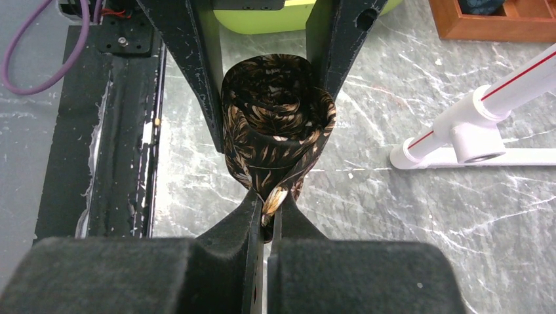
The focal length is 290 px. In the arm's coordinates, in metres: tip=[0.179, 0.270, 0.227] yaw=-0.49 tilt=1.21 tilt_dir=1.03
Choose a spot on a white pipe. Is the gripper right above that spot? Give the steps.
White pipe: at (440, 158)
Where the gripper would land: (272, 191)
Error right in the image ≈ 0.242 m
Error up in the image ≈ 0.090 m
Image right, in the arm's axes = (cos(yaw), sin(yaw)) = (cos(-0.49), sin(-0.49)) = (0.882, -0.471)
Image up, in the arm's axes = (-sin(yaw), cos(yaw)) = (0.471, 0.882)
Move = error right × image right + error up × image up = 0.242 × (0.882, -0.471) + 0.090 × (0.471, 0.882) = (0.256, -0.035) m
Target = tip + move = (0.179, 0.270) + (0.256, -0.035) = (0.435, 0.235) m
Length of the move = √(0.256² + (-0.035)²) = 0.258 m
Lined up (within 0.02 m)? 0.258 ≥ 0.02, so no
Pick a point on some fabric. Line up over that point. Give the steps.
Fabric: at (278, 110)
Where the gripper would land: (272, 191)
Error right in the image ≈ -0.001 m
Error up in the image ≈ 0.027 m
Image right, in the arm's axes = (cos(yaw), sin(yaw)) = (cos(-0.49), sin(-0.49)) = (0.882, -0.471)
Image up, in the arm's axes = (-sin(yaw), cos(yaw)) = (0.471, 0.882)
Move = error right × image right + error up × image up = -0.001 × (0.882, -0.471) + 0.027 × (0.471, 0.882) = (0.012, 0.024) m
Target = tip + move = (0.179, 0.270) + (0.012, 0.024) = (0.191, 0.294) m
Length of the move = √(0.012² + 0.024²) = 0.027 m
Lined up before moving (within 0.02 m)? 0.027 ≥ 0.02, so no
